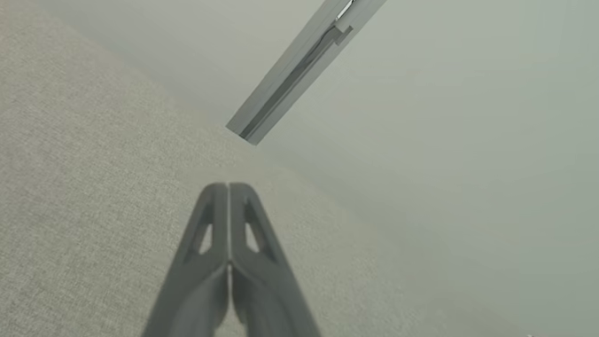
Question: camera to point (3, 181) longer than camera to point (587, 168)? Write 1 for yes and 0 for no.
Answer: 0

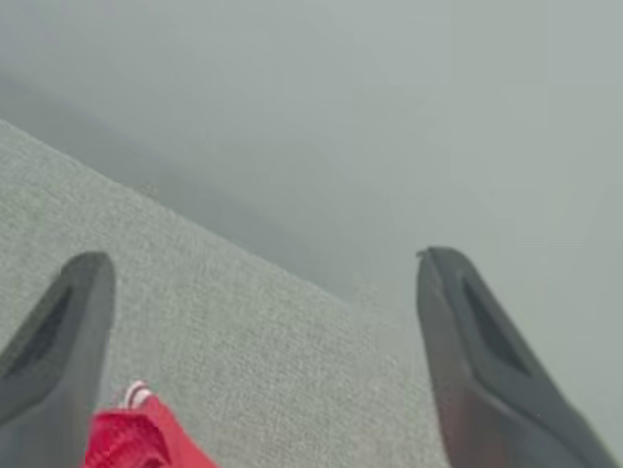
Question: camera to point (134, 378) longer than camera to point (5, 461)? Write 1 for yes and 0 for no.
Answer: 1

